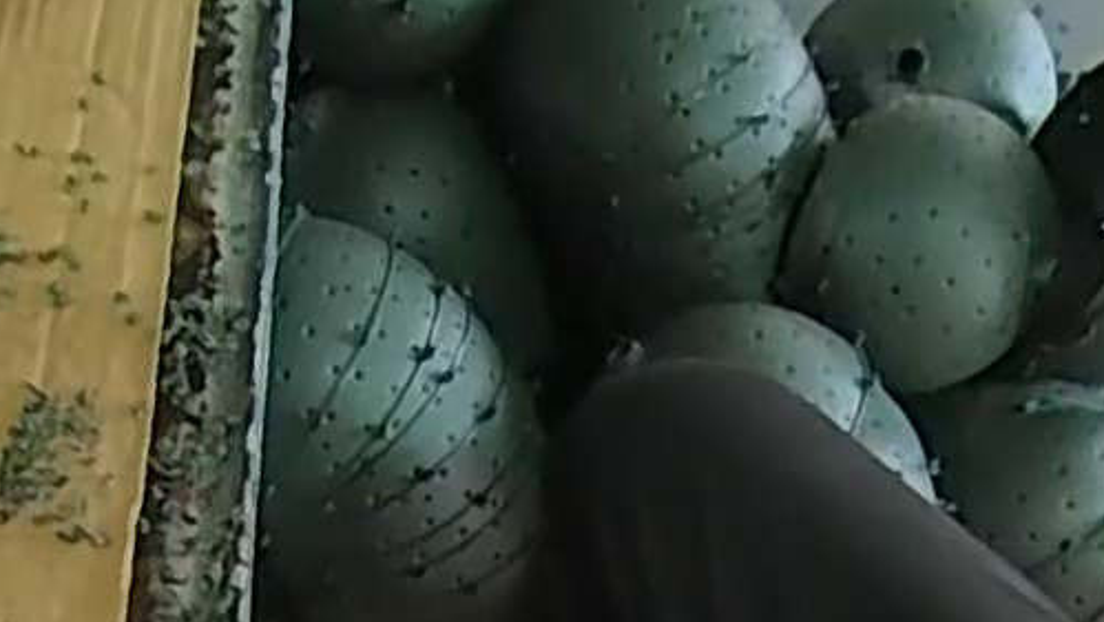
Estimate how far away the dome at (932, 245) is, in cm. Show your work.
Opposite edges: (1006, 123), (883, 382)
Actual size ≈ 19.7 cm
Size in pixels = √((1006 - 883)² + (382 - 123)²) = 287 px
Focal length ≈ 1480 px
Distance from the camera = focal length × actual size / size in pixels = 1480 × 19.7 / 287 = 101.6 cm
